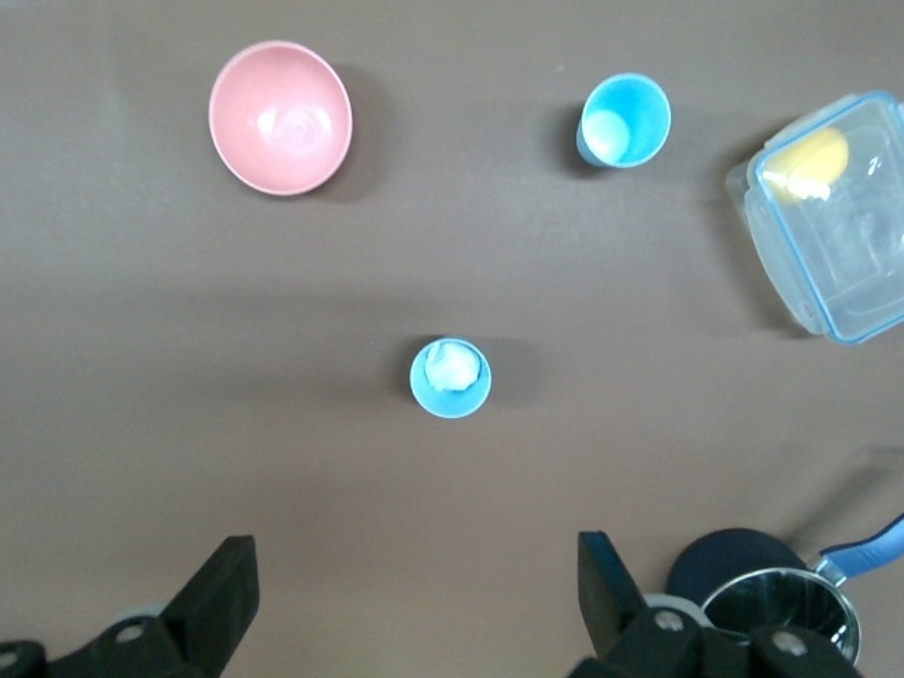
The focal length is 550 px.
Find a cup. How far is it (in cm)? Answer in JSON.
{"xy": [626, 116], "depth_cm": 53.5}
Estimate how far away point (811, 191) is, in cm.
50.0
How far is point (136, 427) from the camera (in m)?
0.624
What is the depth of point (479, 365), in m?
0.571
